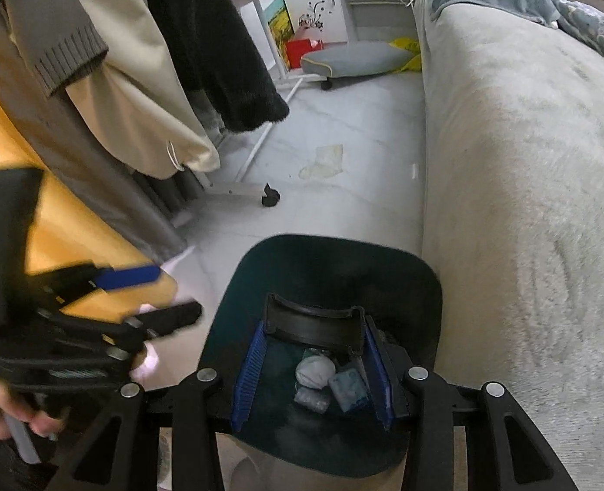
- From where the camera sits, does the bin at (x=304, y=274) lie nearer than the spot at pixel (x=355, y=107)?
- Yes.
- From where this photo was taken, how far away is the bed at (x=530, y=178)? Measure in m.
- 0.114 m.
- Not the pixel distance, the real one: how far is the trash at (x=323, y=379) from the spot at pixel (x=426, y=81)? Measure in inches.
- 32.0 in.
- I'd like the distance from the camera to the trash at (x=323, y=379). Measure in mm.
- 428 mm.
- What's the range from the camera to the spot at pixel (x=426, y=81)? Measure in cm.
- 61.7 cm.
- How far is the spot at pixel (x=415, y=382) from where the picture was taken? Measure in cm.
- 6.7 cm.
